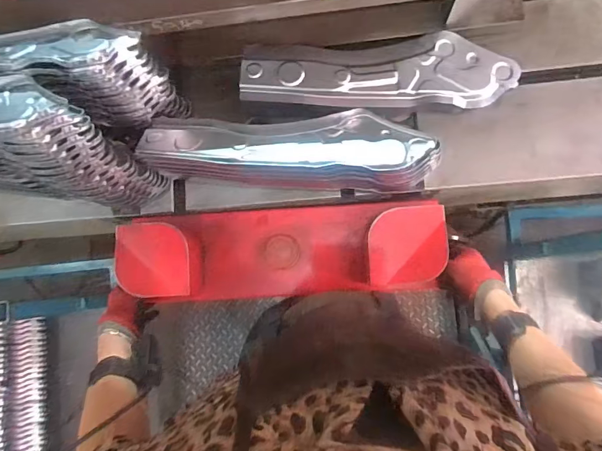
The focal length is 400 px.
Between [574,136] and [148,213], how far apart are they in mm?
734

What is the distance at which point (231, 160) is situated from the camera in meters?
0.590

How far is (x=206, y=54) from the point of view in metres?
0.753

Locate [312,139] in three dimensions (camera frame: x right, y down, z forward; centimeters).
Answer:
(1.8, -12.8, 59.9)

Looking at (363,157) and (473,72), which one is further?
(473,72)

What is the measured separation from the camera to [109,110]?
611mm

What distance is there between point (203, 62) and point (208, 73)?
21 millimetres

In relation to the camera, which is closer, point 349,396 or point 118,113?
point 349,396

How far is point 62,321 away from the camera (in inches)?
45.95

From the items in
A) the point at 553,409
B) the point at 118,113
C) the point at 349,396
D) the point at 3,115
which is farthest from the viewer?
the point at 118,113

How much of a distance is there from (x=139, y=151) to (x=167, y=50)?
0.742 ft

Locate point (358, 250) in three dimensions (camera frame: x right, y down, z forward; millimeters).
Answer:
(100, 43, 700)

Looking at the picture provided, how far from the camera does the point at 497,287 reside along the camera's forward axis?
0.544 m

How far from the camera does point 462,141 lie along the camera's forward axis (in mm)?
685

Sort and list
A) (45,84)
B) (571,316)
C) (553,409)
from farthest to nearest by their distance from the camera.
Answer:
(571,316) > (45,84) > (553,409)

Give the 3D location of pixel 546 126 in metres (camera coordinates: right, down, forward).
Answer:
(0.398, -0.160, 0.655)

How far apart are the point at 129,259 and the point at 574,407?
0.613 meters

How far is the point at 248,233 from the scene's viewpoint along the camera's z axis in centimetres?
70.4

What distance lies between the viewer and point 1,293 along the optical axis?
1727 millimetres

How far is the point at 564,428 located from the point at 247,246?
0.491 m

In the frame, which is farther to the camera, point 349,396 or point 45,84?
point 45,84

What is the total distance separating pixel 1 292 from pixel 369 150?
184.2 cm

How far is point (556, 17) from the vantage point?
68.6cm
